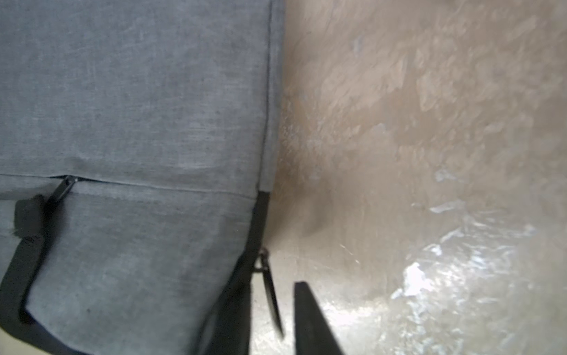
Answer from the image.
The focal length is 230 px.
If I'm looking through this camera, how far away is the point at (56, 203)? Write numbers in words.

Thirteen centimetres

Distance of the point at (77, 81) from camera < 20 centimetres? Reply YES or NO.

YES

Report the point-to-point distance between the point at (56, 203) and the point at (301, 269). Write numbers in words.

Fifteen centimetres

